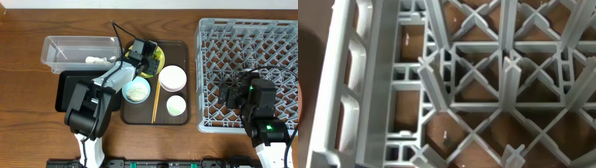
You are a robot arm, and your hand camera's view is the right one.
how far is it the spot at pixel x=523, y=13 to the spot at pixel x=558, y=85
Give it in cm. Reply in plain English.
As the crow flies, the spot at pixel x=523, y=13 to the spot at pixel x=558, y=85 is 7.3 cm.

Estimate the distance between the camera and the spot at pixel x=414, y=23. Give it in cm. Reply in plain English.
In this image, the depth of the spot at pixel x=414, y=23 is roughly 30.9 cm.

Need depth of the spot at pixel x=523, y=13 from the camera. Give it in cm. Reply in plain English.
Along the camera's viewing axis, the spot at pixel x=523, y=13 is 29.5 cm out.

Compute the depth of the spot at pixel x=467, y=60 in camera coordinates. Give it in cm. Reply in plain English.
In this image, the depth of the spot at pixel x=467, y=60 is roughly 29.3 cm.

Quick one: depth of the spot at pixel x=500, y=28? Give it in cm. Reply in plain English.
The spot at pixel x=500, y=28 is at a depth of 25.6 cm.

The spot at pixel x=558, y=85 or the spot at pixel x=359, y=121, which one's closer? Reply in plain English.
In the depth comparison of the spot at pixel x=359, y=121 and the spot at pixel x=558, y=85, the closer one is the spot at pixel x=359, y=121.

What's the 3D distance the spot at pixel x=414, y=23 to the spot at pixel x=359, y=121? Give it in cm. Reply in plain English.
Taking depth into account, the spot at pixel x=414, y=23 and the spot at pixel x=359, y=121 are 11.7 cm apart.

